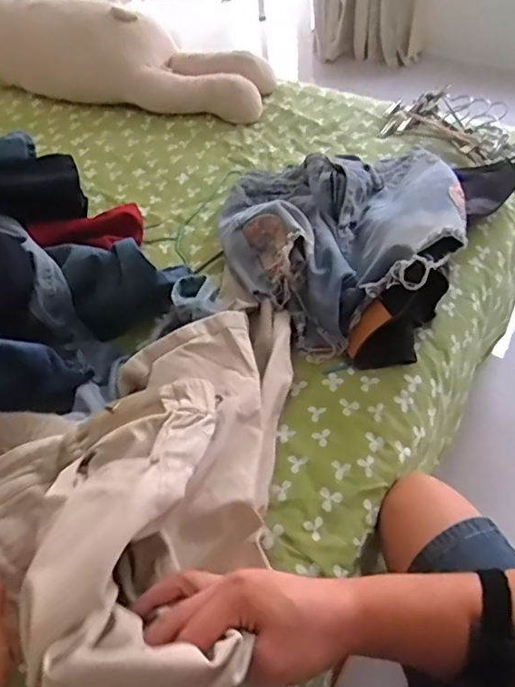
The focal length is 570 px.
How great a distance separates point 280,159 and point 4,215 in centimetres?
54.3

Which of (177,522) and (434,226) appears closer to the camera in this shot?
(177,522)

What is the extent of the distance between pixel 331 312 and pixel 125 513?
44.9cm

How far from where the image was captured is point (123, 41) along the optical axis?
1.25m

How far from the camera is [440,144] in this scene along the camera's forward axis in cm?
113.9

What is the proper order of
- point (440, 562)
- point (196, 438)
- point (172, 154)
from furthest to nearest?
point (172, 154) > point (440, 562) > point (196, 438)

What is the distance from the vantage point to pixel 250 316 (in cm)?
79.7

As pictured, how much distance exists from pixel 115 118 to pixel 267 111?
346 millimetres

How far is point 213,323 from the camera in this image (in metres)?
0.72

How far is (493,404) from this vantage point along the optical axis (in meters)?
1.74

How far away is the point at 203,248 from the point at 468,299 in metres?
0.45

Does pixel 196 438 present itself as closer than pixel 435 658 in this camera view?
No

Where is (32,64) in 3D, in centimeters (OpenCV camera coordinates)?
(-54.1, -67.2, 142.4)

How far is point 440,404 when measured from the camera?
784 millimetres

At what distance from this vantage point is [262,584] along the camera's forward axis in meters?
0.41

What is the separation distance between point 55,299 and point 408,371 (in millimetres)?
488

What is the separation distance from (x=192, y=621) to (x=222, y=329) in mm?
372

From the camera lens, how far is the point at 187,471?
0.48 m

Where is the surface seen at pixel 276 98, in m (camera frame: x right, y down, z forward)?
(0.045, -0.567, 1.328)

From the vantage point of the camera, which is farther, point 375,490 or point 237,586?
point 375,490

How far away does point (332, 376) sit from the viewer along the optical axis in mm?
772

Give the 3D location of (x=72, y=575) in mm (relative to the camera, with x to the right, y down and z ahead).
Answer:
(-118, 148, 375)

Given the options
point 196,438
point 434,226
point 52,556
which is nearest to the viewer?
point 52,556
